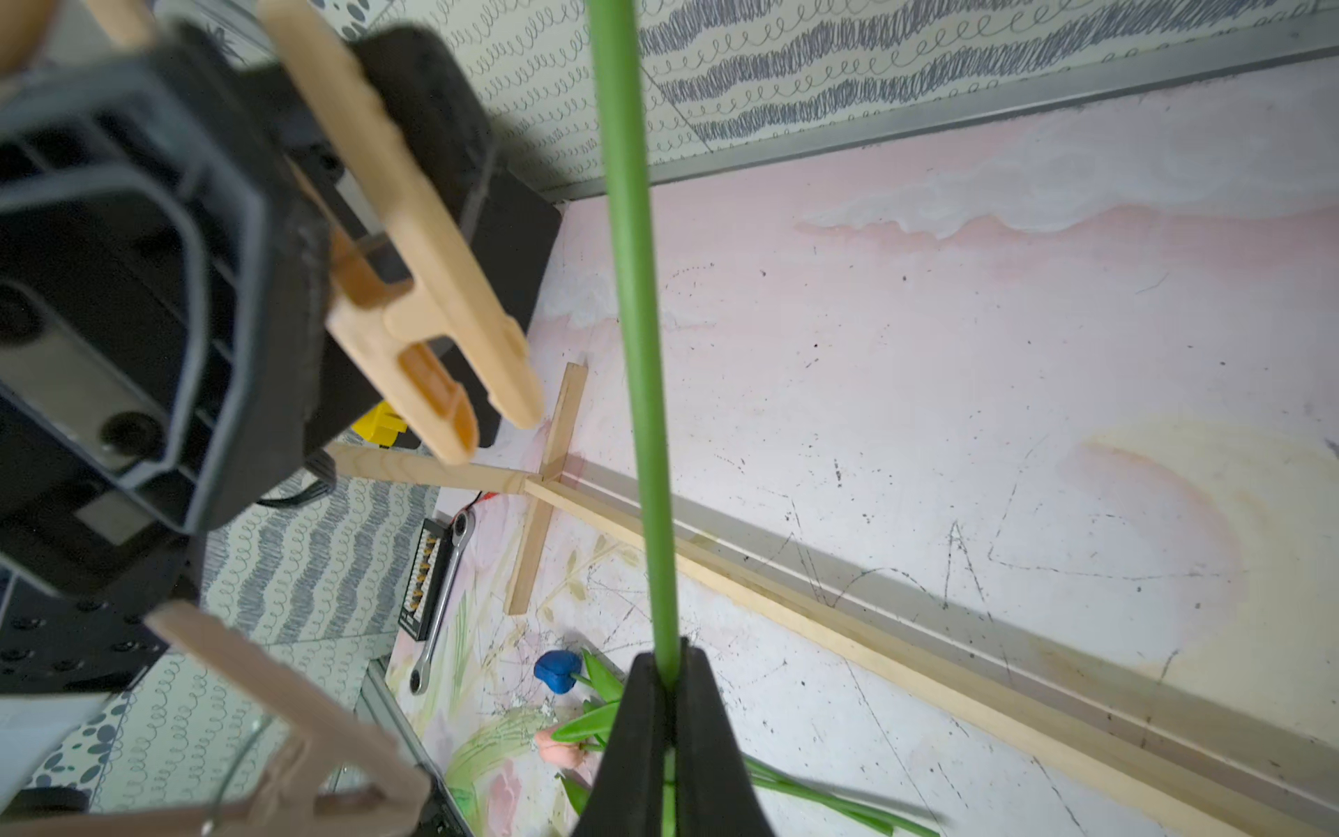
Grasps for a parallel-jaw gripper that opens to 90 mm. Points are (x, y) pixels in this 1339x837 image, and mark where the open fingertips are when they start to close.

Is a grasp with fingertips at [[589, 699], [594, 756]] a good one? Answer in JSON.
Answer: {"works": true}

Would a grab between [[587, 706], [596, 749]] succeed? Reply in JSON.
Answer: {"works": true}

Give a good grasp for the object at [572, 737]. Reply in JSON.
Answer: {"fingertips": [[586, 704], [593, 760]]}

